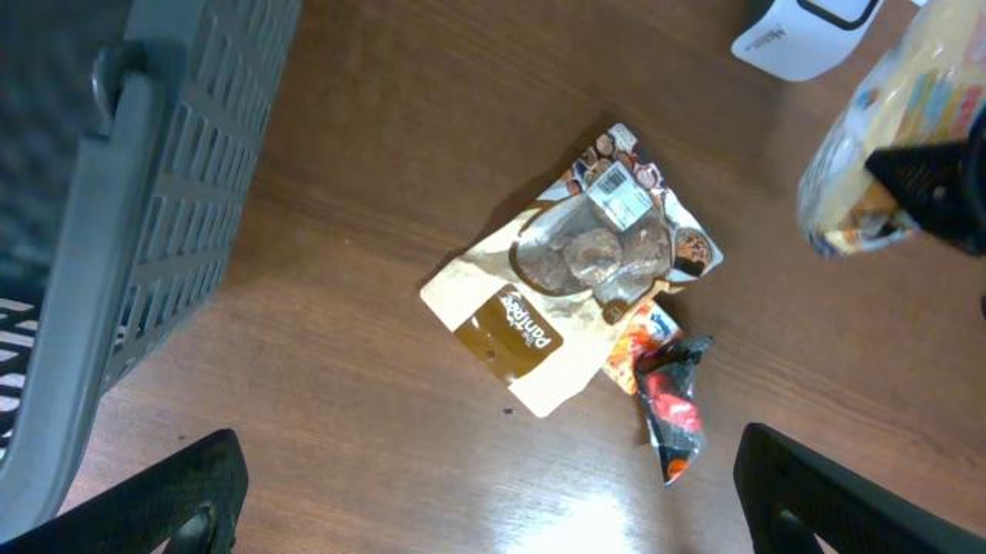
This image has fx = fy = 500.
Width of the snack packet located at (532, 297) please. 13.3 cm.
